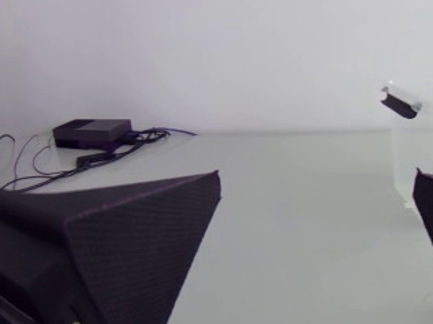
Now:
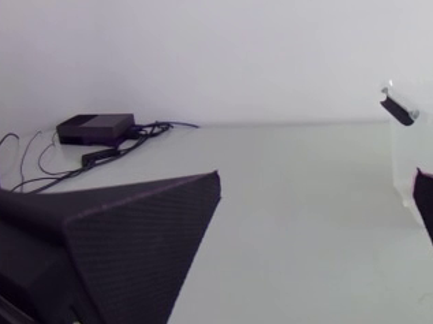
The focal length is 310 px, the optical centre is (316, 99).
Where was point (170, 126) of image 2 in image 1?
[166, 133]
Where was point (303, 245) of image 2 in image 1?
[301, 246]
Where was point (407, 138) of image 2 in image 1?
[408, 139]
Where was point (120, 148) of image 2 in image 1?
[116, 152]
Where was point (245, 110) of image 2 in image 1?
[243, 117]
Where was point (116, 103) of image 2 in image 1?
[113, 108]
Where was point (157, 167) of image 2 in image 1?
[152, 170]
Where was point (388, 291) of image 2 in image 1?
[390, 291]
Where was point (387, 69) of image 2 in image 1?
[386, 76]
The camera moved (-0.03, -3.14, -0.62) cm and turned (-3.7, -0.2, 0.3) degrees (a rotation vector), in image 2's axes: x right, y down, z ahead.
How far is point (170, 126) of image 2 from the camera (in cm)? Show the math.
Match in image 1: (166, 133)
Lens distortion: too large to triangulate
Depth ~ 80.5 cm
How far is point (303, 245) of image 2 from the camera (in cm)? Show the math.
Match in image 1: (301, 246)
Lens distortion: too large to triangulate
Depth ~ 37.4 cm
